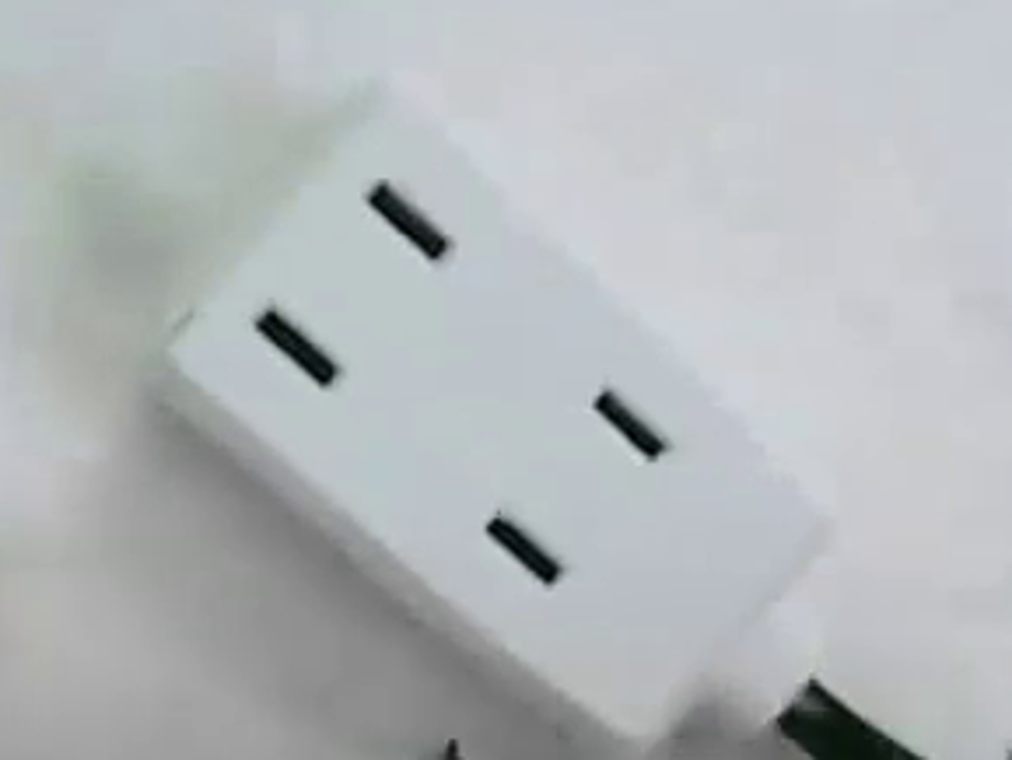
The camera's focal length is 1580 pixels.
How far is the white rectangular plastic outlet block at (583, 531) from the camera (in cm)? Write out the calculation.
Real size ≈ 5.9 cm
Endpoints: (254, 221), (777, 713)
Size in the image = √((777 − 254)² + (713 − 221)²) = 718 px
Depth = focal length × real size ÷ size in the image = 1580 × 5.9 ÷ 718 = 13.0 cm
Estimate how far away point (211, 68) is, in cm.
14.1
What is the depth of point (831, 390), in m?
0.145
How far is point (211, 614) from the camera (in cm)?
13.9
